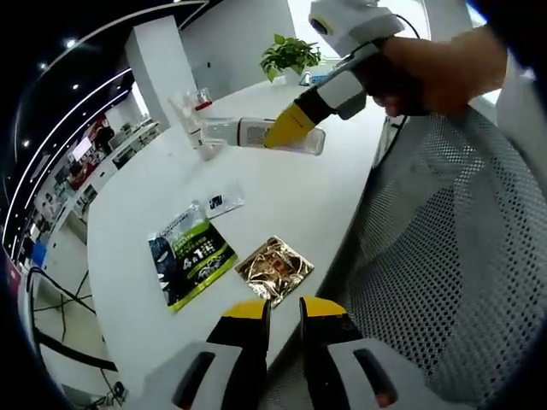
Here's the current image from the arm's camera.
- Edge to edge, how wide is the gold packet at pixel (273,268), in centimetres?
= 6.2
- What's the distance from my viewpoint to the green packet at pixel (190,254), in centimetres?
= 21.6
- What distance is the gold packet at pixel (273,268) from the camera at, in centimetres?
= 18.5
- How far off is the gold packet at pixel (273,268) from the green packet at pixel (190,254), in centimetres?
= 11.9
